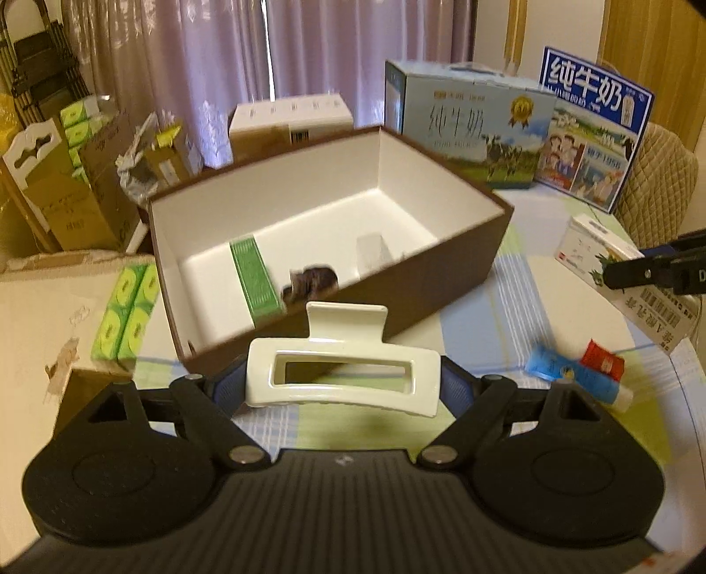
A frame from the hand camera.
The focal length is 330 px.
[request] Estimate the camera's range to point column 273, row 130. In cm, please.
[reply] 42 centimetres
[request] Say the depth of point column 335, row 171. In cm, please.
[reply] 46 centimetres
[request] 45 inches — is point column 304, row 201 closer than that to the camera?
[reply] yep
